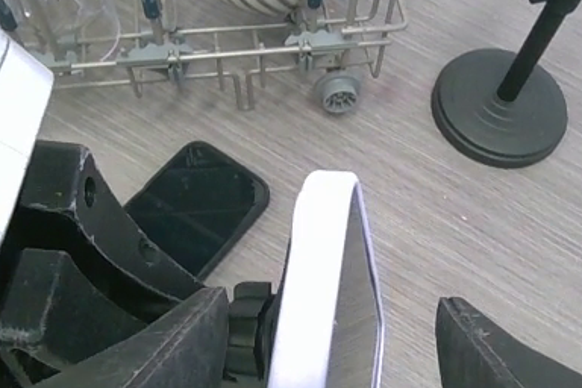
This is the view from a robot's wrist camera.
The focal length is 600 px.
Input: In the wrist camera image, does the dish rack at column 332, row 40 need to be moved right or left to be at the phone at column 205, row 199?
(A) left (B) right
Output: (A) left
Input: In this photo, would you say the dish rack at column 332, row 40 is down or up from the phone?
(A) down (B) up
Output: (B) up
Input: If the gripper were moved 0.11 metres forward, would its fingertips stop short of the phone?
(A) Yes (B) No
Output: (A) Yes
